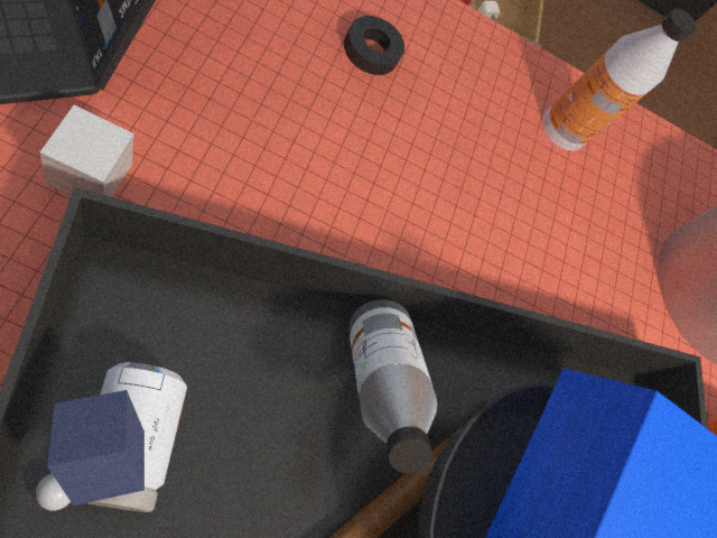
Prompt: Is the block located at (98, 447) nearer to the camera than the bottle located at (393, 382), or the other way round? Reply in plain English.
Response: The closer one is the block.

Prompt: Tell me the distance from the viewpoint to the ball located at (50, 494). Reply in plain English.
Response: 18.2 in, roughly.

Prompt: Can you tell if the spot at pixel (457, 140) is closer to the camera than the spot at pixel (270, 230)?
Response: No

